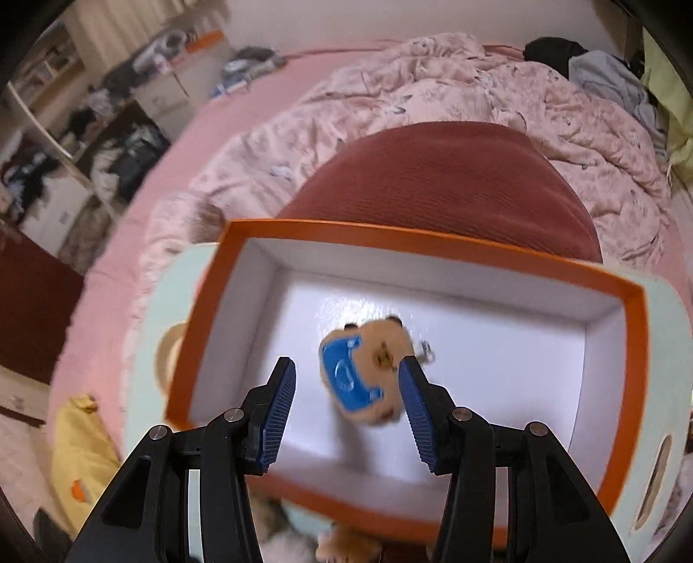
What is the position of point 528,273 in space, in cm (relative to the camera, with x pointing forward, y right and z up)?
(11.9, 10.0, 0.7)

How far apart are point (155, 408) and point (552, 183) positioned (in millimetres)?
422

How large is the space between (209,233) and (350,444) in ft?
0.931

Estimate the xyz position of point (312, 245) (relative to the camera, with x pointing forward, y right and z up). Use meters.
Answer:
(0.164, -0.019, 0.026)

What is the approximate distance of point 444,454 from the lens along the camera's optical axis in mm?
62

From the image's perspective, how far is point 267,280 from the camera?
0.639ft

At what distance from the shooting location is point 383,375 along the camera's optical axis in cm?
14.1

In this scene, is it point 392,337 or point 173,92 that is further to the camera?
point 173,92

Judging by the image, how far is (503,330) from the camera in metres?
0.144

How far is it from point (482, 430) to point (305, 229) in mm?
135

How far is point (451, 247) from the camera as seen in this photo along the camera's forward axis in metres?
0.127

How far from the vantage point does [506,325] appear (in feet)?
0.474

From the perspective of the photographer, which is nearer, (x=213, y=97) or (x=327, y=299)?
(x=327, y=299)

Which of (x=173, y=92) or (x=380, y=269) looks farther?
(x=173, y=92)

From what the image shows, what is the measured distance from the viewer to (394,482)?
0.389 feet

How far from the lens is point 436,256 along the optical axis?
5.38 inches

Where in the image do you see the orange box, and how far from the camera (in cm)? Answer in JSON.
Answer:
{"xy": [415, 242], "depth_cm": 13.3}

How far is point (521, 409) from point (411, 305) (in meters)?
0.099
